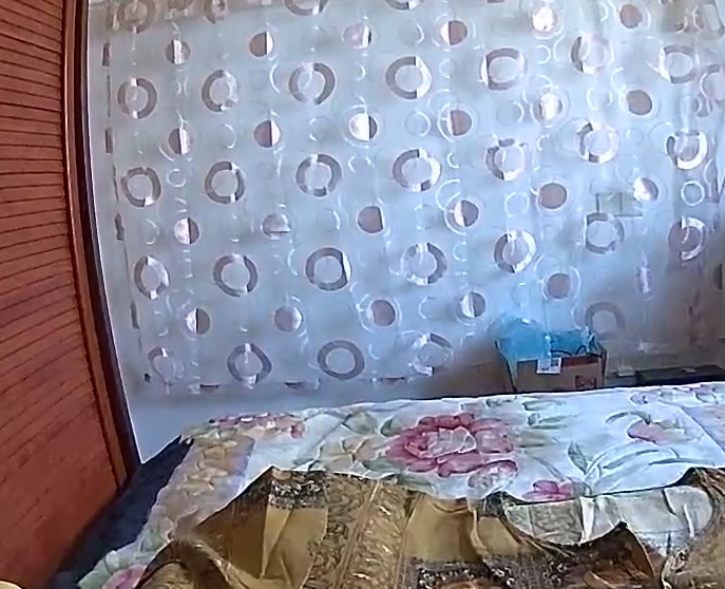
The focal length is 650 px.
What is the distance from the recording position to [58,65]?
113.4 centimetres

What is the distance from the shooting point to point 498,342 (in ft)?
6.990

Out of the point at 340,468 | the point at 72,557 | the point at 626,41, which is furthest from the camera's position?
the point at 626,41

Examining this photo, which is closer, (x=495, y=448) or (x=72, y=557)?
(x=72, y=557)

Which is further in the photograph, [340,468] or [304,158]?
[304,158]

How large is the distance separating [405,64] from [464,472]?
4.605 feet

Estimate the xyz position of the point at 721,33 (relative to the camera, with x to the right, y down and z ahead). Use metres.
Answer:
(1.160, -0.973, 1.902)

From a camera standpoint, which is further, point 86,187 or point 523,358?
point 523,358

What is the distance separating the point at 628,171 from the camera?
6.644ft

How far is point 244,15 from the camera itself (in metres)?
2.035

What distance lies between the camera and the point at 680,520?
42.7 centimetres

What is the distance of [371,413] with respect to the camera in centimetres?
147.2

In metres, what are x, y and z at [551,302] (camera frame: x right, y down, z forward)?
(0.625, 0.020, 2.120)

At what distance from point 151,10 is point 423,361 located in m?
1.557

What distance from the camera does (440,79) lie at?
2.048 metres

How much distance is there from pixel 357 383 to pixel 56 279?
1.248 m

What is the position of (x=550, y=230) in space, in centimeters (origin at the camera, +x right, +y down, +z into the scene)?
(60.7, -22.0, 209.2)

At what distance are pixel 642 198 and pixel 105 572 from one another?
190.9 centimetres

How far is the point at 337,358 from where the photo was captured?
2.183m

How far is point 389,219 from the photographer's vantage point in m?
2.116

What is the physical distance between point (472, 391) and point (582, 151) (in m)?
0.885

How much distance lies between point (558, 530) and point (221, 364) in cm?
188.2

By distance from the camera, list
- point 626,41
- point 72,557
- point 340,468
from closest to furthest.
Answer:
point 72,557
point 340,468
point 626,41
